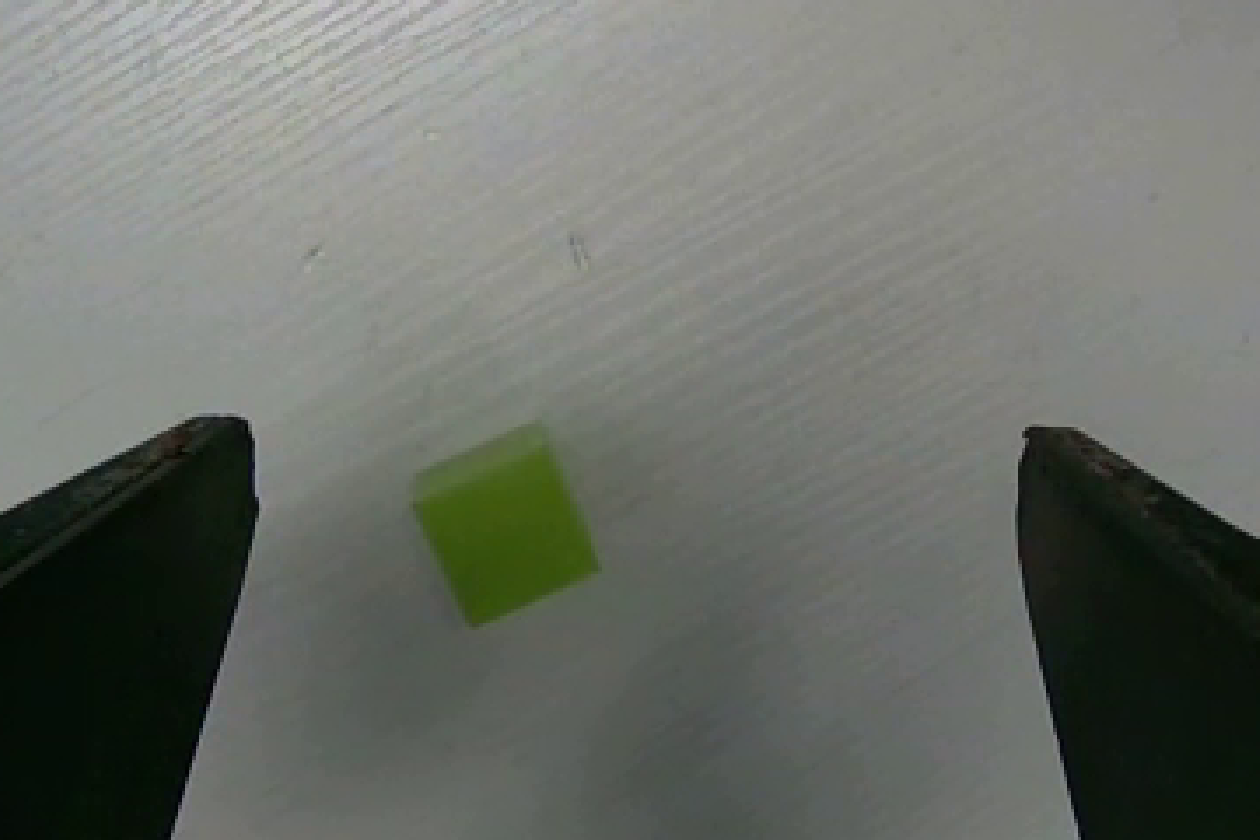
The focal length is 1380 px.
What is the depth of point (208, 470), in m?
0.14
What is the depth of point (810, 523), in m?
0.27
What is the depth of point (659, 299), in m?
0.26
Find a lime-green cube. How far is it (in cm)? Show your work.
Location: (498, 512)
Edges: (472, 453), (538, 600)
Size in the image = √((538 - 472)² + (600 - 453)²) = 161 px
Physical size ≈ 2.9 cm
Distance from the camera = focal length · physical size / size in the image = 1380 · 2.9 / 161 = 24.9 cm
